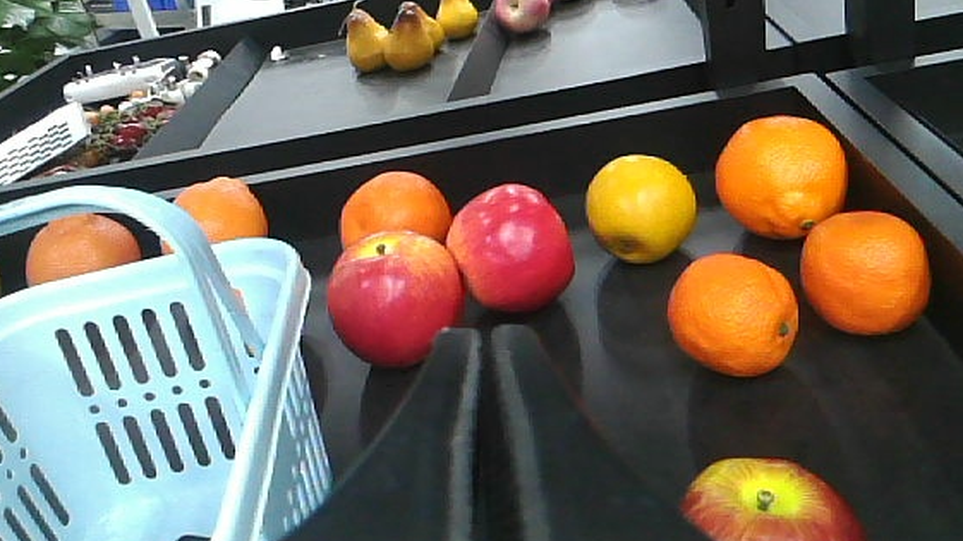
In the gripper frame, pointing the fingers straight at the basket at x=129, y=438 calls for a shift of 205 mm to the left and 249 mm down.
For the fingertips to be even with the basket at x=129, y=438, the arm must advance 312 mm.
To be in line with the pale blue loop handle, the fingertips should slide 176 mm to the left.
